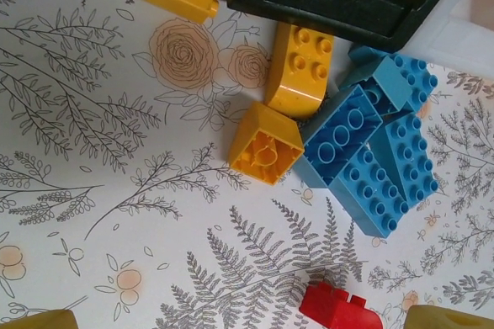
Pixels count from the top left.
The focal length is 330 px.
Operator: Scanning the photo from top to bottom, do you reach the orange-yellow brick near (301, 50) before the red lego near (326, 305)?
Robot: yes
Operator: Compared with the red lego near (326, 305), does the orange-yellow brick near (301, 50) have more room between it and the photo's top edge?
Robot: no
